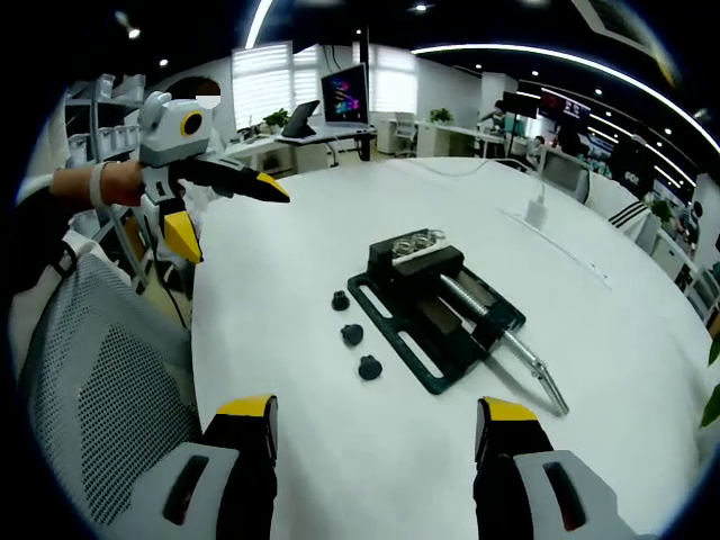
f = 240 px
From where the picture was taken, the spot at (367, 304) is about twenty-three centimetres away.
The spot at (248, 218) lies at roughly forty centimetres from the camera.
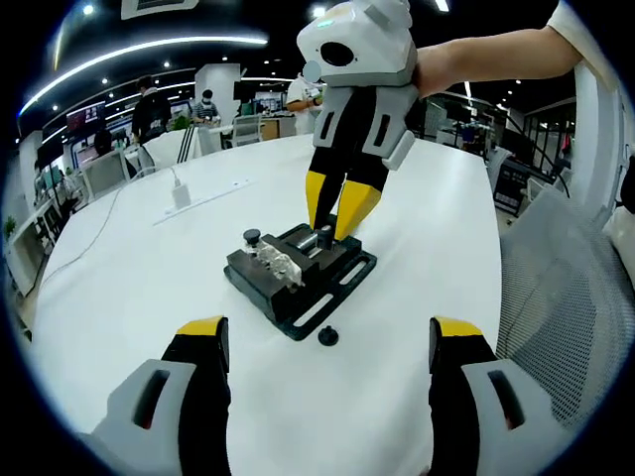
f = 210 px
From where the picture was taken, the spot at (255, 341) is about seventeen centimetres away.
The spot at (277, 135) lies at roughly five hundred twenty-three centimetres from the camera.
